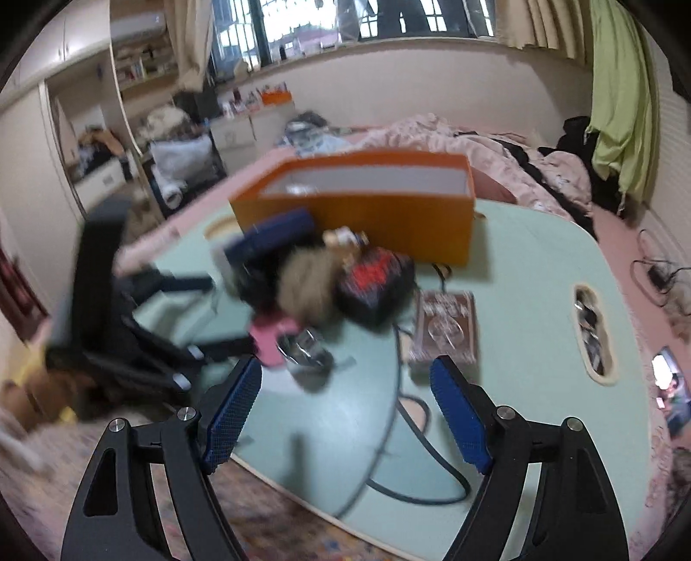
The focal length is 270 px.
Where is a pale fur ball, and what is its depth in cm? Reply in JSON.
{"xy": [308, 279], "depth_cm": 17.3}
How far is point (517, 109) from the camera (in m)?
0.864
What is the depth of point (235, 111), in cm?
126.6
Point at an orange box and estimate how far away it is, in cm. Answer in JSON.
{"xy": [411, 201], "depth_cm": 18.7}
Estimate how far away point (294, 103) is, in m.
1.368
